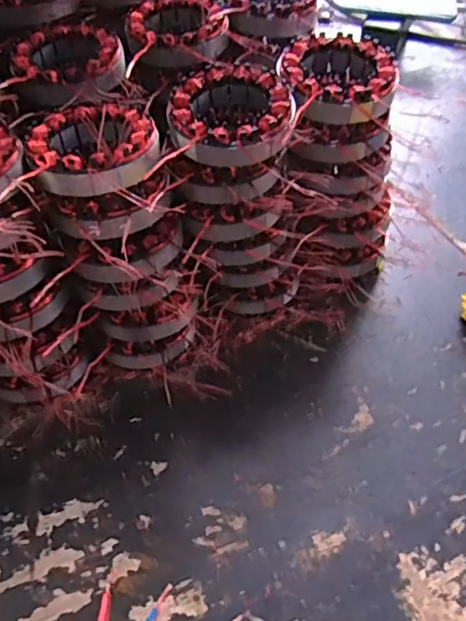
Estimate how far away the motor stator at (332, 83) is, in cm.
42.9
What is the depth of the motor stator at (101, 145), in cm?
39.1
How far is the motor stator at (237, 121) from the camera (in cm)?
40.8
